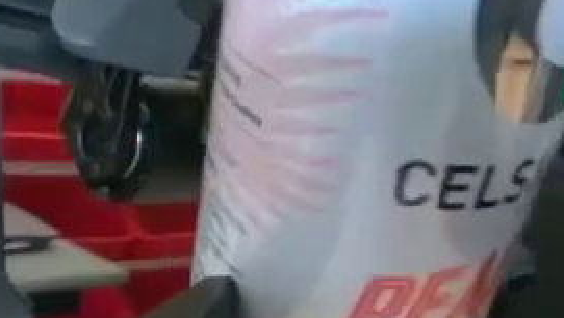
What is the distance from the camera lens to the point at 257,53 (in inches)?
3.73

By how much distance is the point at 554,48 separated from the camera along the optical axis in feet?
0.284

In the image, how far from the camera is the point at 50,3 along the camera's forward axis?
15.0 cm

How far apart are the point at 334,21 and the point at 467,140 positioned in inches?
0.95

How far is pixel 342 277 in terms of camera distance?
9.8 centimetres

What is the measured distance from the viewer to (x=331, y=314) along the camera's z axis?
3.95 inches

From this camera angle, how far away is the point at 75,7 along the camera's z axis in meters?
0.141

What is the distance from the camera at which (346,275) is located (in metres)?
0.098

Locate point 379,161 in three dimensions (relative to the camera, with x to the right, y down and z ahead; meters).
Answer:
(0.014, 0.000, 0.092)

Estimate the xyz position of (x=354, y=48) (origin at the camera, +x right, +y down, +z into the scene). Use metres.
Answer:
(0.010, -0.014, 0.087)

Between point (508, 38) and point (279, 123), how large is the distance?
3.3cm

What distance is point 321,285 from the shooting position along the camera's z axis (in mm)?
99

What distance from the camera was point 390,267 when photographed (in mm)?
97

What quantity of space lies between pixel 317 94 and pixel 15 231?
1101 millimetres

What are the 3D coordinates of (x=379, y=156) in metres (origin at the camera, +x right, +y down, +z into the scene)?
(0.014, 0.000, 0.092)

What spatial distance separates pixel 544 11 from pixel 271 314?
0.193 feet

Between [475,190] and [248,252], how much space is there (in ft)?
0.116
